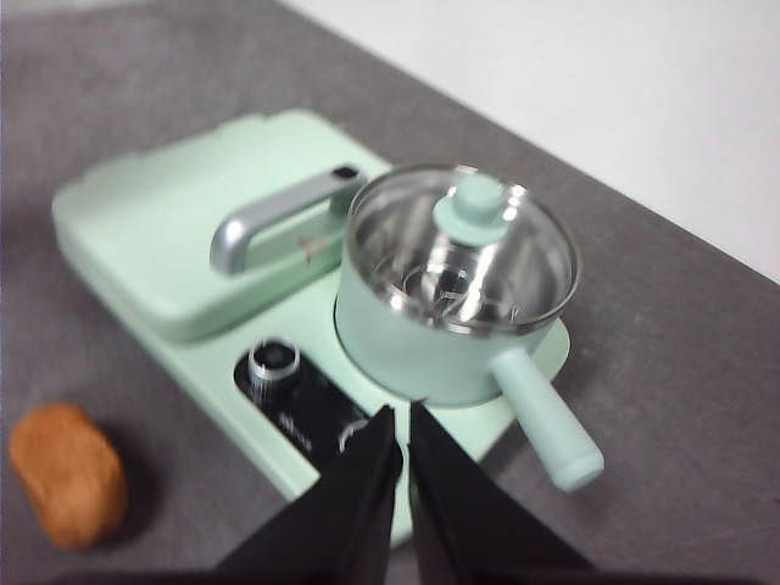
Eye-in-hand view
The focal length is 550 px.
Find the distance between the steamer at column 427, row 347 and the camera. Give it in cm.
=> 33.3
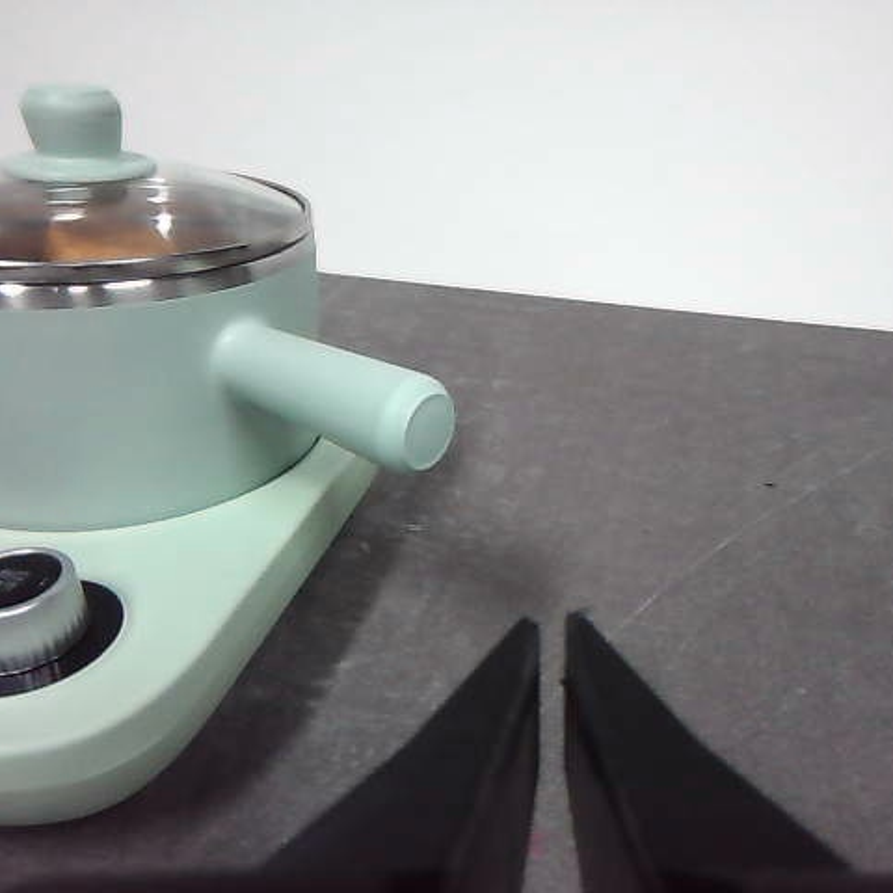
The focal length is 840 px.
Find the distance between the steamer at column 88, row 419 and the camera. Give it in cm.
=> 27.2
